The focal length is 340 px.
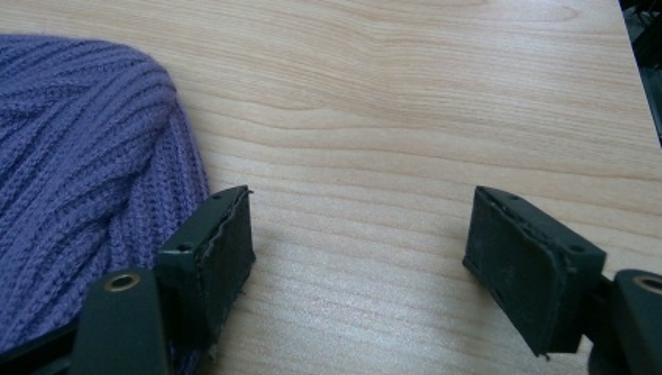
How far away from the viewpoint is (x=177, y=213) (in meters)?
0.089

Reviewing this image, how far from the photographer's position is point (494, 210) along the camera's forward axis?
79 millimetres

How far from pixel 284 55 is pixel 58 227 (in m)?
0.106

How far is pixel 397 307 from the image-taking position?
0.322 feet

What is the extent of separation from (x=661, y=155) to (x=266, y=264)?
146 mm

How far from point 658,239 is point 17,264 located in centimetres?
18.9

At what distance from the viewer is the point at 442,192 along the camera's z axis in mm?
117

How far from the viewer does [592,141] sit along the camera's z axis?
0.415 ft

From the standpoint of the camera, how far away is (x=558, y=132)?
12.9cm

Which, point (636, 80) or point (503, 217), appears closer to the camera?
point (503, 217)

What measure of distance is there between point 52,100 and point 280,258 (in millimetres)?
90

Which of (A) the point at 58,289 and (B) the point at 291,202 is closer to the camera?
(A) the point at 58,289

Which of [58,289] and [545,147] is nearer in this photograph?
[58,289]

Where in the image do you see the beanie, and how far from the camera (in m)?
[77, 194], 0.095 m

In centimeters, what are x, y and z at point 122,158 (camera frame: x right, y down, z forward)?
(-6.3, -0.9, 10.2)

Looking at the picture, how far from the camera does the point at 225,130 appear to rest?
131mm

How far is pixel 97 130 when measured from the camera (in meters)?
0.106

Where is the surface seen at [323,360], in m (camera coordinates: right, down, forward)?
(-0.002, 0.047, 0.092)
